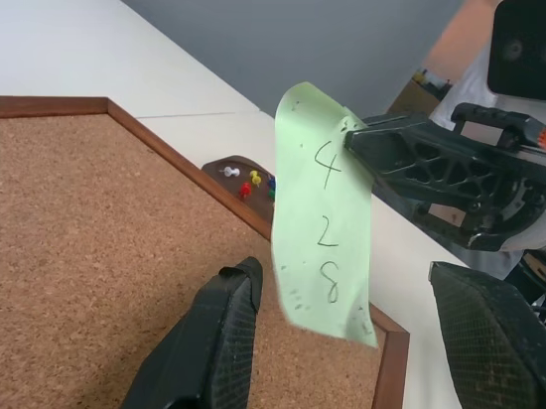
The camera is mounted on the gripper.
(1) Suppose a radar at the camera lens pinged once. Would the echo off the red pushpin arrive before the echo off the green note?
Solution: no
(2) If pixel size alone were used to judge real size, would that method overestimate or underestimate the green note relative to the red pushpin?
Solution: overestimate
